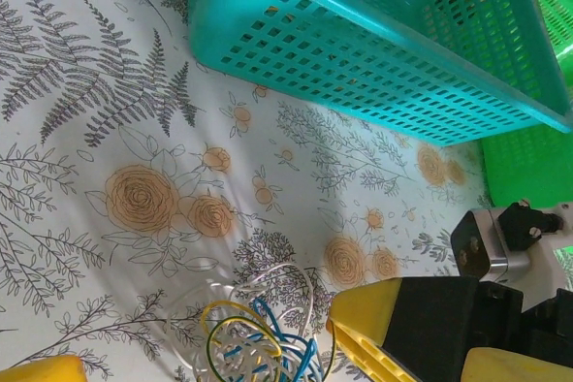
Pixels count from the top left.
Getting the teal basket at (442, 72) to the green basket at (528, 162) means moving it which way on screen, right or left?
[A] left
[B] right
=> B
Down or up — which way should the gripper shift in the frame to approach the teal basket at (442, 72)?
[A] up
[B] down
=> A
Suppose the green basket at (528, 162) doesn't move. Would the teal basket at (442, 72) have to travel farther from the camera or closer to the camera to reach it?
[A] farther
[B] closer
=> A
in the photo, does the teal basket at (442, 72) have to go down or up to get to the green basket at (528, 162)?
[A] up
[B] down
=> B
